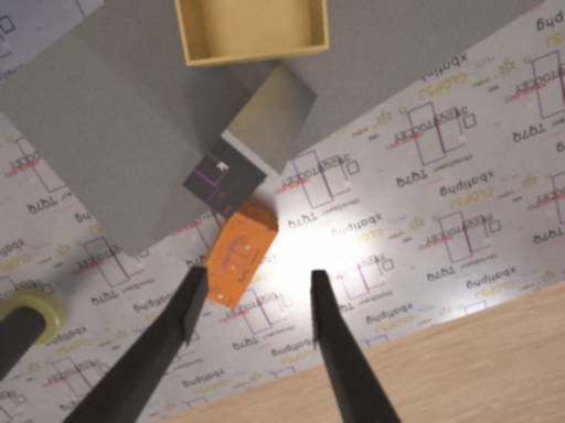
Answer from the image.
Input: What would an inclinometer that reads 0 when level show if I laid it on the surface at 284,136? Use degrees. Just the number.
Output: 68
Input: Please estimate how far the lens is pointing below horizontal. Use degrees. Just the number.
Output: 70
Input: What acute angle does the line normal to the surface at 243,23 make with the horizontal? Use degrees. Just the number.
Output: 90
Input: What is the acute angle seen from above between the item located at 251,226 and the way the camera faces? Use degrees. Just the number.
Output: 31
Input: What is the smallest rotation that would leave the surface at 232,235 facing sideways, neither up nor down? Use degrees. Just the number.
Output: 90
